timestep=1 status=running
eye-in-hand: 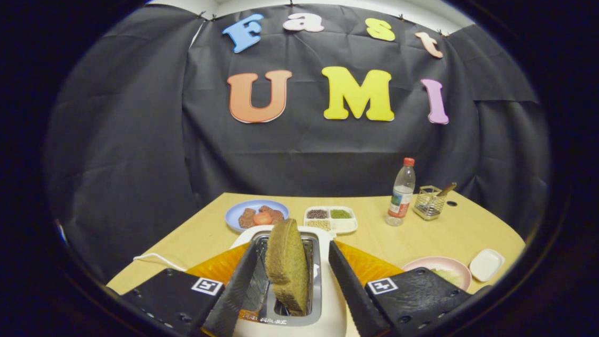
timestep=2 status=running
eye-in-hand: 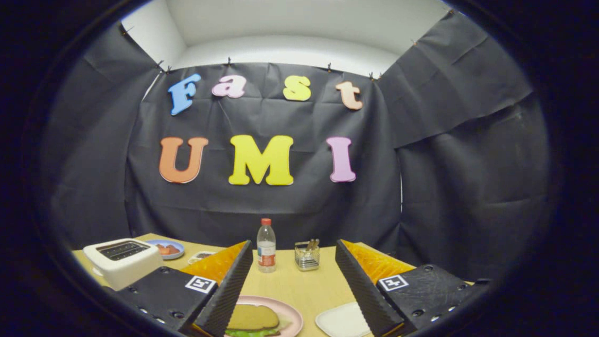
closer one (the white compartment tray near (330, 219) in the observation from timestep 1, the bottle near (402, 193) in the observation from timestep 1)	bottle
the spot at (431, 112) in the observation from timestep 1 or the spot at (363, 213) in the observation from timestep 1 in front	spot at (363, 213) in the observation from timestep 1
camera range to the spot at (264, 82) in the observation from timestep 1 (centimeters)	70.7
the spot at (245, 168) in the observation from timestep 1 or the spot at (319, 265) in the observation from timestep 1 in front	spot at (319, 265) in the observation from timestep 1
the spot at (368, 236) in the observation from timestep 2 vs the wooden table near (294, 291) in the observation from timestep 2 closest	wooden table near (294, 291) in the observation from timestep 2
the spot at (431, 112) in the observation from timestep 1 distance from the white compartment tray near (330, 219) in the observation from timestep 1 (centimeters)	86.9
